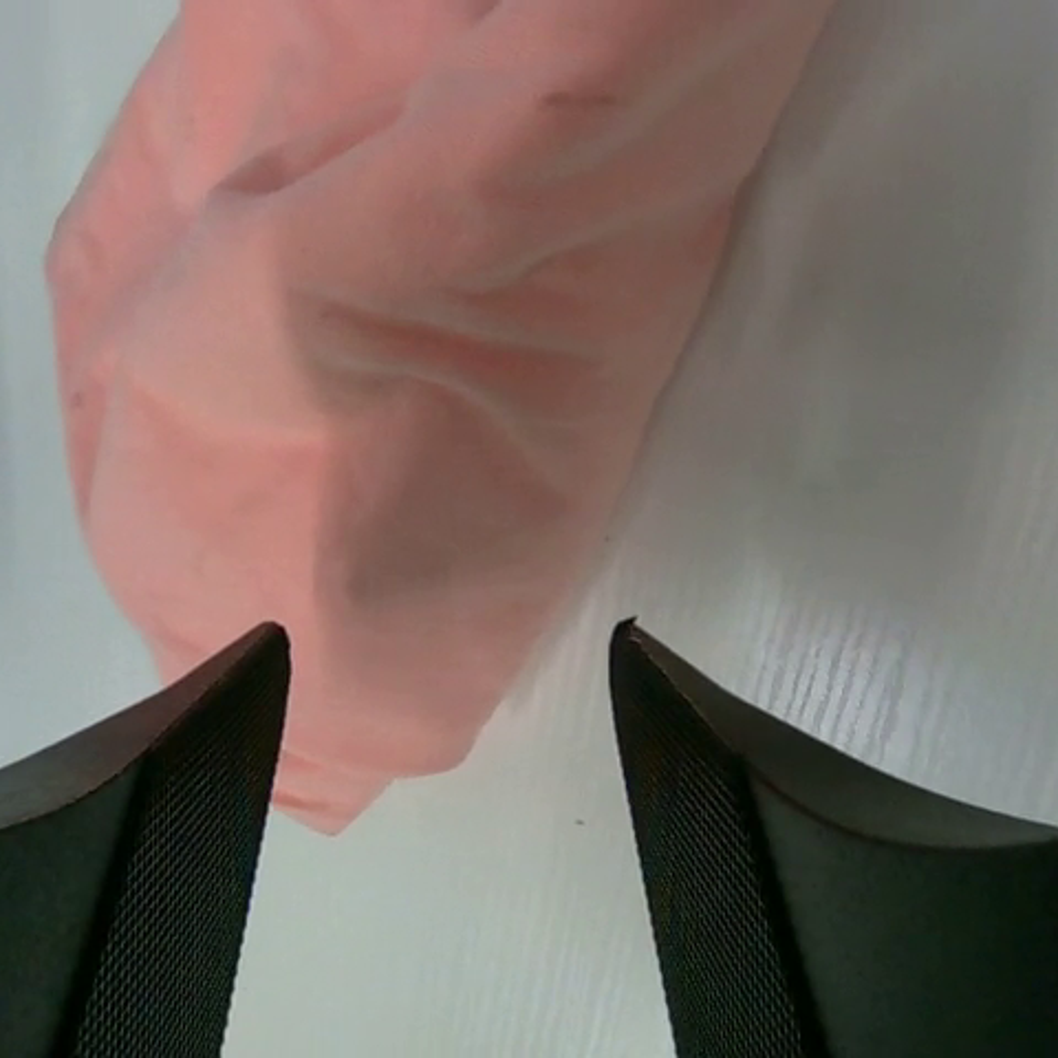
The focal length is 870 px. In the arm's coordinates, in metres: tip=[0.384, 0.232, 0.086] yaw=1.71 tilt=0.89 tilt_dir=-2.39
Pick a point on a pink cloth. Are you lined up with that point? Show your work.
Pink cloth: pixel (384, 254)
Where the gripper would land if it went straight down: (578, 578)
Offset right in the picture ≈ -0.010 m
Offset up in the picture ≈ 0.063 m
Picture right, in the arm's axes = (cos(yaw), sin(yaw)) = (cos(1.71), sin(1.71)) = (-0.139, 0.990)
Picture up, in the arm's axes = (-sin(yaw), cos(yaw)) = (-0.990, -0.139)
Move = offset right · picture right + offset up · picture up = -0.010 · (-0.139, 0.990) + 0.063 · (-0.990, -0.139) = (-0.061, -0.019) m
New position = tip + move = (0.384, 0.232) + (-0.061, -0.019) = (0.323, 0.213) m
Distance to move = √((-0.061)² + (-0.019)²) = 0.064 m
Lined up (within 0.02 m)? 0.064 ≥ 0.02, so no
